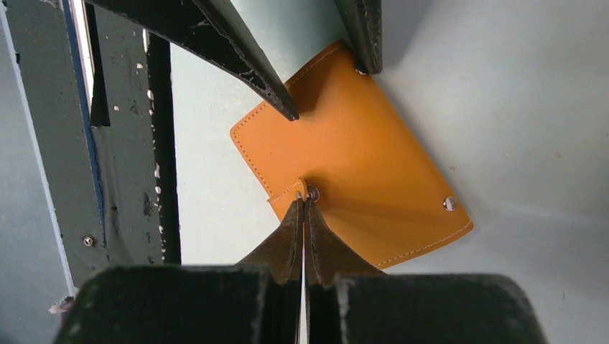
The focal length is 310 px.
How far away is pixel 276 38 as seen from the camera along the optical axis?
0.506ft

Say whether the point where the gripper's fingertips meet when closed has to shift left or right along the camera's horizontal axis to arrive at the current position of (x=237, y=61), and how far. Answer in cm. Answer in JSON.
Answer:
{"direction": "left", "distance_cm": 2.1}

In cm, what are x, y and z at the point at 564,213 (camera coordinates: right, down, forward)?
(11.3, 1.8, 13.4)

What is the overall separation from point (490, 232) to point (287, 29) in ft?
0.456

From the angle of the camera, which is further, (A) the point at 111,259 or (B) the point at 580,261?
(A) the point at 111,259

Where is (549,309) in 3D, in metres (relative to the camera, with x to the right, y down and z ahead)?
(0.118, 0.067, 0.150)

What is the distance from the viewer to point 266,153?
16.2cm

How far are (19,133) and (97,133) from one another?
3.49 inches

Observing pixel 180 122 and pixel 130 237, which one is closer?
pixel 180 122

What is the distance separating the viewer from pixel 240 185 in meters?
0.193

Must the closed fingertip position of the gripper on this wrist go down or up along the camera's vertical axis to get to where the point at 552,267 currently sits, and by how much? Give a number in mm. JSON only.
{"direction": "down", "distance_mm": 28}

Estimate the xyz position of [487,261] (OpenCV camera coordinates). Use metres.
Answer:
(0.090, 0.045, 0.153)

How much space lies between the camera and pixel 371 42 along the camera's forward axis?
0.115 metres

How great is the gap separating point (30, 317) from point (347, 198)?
44.0 cm

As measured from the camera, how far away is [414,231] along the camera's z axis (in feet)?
0.480

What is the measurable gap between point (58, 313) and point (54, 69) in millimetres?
271

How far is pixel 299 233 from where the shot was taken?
0.336 feet

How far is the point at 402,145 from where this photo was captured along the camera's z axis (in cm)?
14.0

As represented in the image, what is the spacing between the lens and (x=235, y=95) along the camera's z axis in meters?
0.173

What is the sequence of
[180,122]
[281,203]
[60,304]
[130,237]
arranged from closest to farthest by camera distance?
1. [281,203]
2. [180,122]
3. [130,237]
4. [60,304]

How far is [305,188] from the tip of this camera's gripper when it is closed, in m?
0.010

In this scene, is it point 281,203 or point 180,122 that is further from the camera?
point 180,122

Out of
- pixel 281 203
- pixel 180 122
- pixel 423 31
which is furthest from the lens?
pixel 180 122

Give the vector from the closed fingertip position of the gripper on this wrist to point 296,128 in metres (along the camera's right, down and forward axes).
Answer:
(-0.004, -0.038, 0.002)

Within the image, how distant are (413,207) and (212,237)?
0.459 ft

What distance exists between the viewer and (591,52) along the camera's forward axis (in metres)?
0.113

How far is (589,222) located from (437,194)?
0.210 feet
